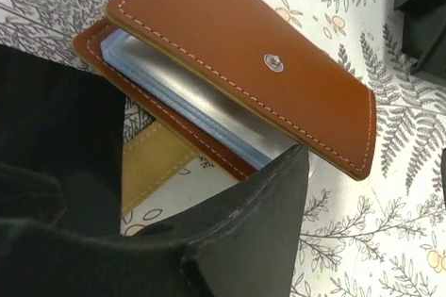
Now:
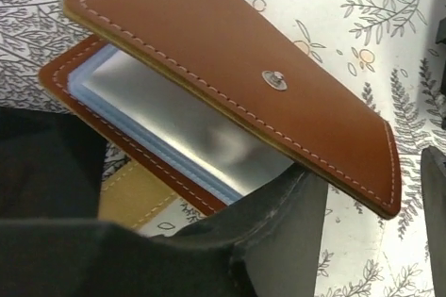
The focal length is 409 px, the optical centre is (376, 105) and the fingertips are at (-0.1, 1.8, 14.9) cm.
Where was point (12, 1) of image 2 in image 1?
out of view
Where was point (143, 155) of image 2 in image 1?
[169, 116]
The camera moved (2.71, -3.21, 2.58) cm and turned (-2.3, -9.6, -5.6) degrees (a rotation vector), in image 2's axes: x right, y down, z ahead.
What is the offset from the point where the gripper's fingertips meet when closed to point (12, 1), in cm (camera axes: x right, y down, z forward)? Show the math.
Match in image 1: out of view, so can't triangulate
Estimated depth: about 14.3 cm
Right of the camera: about -12.9 cm
Down from the camera: about -3.7 cm
From the fingertips = (right, down, depth) - fingertips = (-12.9, -3.7, 14.3) - (-0.1, 1.8, 14.9) = (-12.8, -5.5, -0.6) cm
Between the fingers? no
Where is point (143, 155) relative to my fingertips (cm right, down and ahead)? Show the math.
Match in image 1: (169, 116)
Lens distortion: small
Without the rotation = (169, 116) rotated by (2.3, 9.6, 5.6) degrees = (250, 84)
Parallax in x = 250 - 143 = 107 px
Pixels from centre = 250 - 376 = -126 px
Depth = (focal length * move right - pixels from centre * move ahead) / parallax = (409 * 2.71 - (-126) * 2.58) / 107 = (1108.39 - (-325.08)) / 107 = 1433.47 / 107 = 13.4 cm
Right of the camera = (x - centre x) * depth / focal length = (143 - 376) * 13.4 / 409 = -7.6 cm
Down from the camera = (y - centre y) * depth / focal length = (155 - 105) * 13.4 / 409 = 1.6 cm
From the fingertips = (right, down, depth) - fingertips = (-7.6, 1.6, 13.4) - (-0.1, 1.8, 14.9) = (-7.5, -0.2, -1.5) cm
Between the fingers? no
